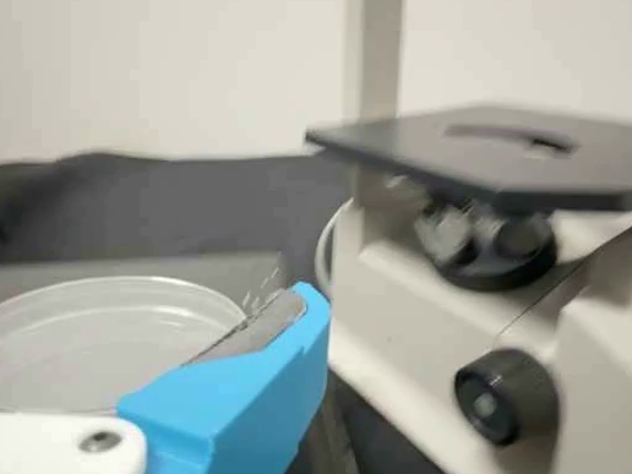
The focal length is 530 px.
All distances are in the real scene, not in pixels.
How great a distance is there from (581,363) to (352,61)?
25.9 cm

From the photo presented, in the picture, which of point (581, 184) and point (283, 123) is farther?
point (283, 123)

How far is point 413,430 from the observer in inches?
12.91

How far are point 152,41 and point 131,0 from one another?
0.061 meters

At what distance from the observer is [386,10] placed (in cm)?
39.3

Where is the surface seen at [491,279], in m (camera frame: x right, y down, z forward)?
(0.101, 0.025, 0.313)

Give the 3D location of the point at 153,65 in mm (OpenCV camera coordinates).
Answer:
(-258, -272, 846)

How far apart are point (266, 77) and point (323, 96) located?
96mm

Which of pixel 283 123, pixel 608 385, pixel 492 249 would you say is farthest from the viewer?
pixel 283 123

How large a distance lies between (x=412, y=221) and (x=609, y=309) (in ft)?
0.607

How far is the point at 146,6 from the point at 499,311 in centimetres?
72.9

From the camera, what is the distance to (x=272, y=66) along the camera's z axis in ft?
2.771

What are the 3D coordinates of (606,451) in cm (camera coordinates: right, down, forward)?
(12.5, 9.3, 23.7)

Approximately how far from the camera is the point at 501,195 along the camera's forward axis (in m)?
0.241

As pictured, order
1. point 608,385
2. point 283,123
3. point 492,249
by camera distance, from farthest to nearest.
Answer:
point 283,123 → point 492,249 → point 608,385

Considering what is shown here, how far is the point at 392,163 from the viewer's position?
30.5 centimetres

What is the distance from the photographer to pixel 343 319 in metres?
0.417

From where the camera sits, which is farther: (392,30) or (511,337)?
(392,30)

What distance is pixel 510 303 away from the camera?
1.011ft

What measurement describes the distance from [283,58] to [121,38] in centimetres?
25.3

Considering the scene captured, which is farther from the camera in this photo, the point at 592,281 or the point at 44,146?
the point at 44,146

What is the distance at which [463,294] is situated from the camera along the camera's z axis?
326 mm

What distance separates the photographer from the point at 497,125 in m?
0.359
